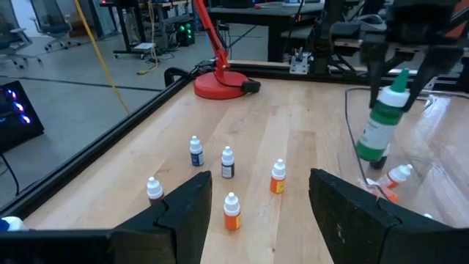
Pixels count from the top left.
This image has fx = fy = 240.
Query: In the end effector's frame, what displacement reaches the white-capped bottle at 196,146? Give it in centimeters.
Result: left: 7.1 cm, down: 8.2 cm, forward: 22.9 cm
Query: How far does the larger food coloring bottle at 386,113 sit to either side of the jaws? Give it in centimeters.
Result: right: 16.5 cm
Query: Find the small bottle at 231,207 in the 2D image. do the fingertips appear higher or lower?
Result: higher
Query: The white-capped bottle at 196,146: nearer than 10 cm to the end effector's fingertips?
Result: no
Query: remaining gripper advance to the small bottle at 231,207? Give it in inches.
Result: 4.5 in
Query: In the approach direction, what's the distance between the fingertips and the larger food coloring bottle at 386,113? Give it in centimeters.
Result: 17.2 cm
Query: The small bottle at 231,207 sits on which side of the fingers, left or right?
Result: left
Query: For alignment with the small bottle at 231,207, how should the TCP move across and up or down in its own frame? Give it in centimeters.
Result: left: 1.5 cm, down: 10.4 cm
